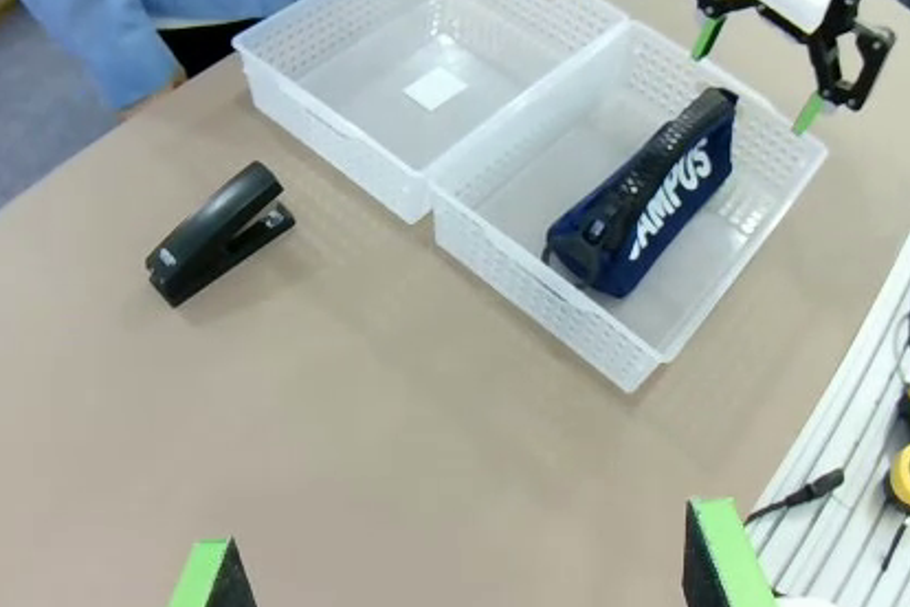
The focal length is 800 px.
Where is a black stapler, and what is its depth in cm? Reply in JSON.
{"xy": [242, 214], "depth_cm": 56.5}
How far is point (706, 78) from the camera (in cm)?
65.5
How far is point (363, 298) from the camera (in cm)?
59.2
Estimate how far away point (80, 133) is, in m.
1.864
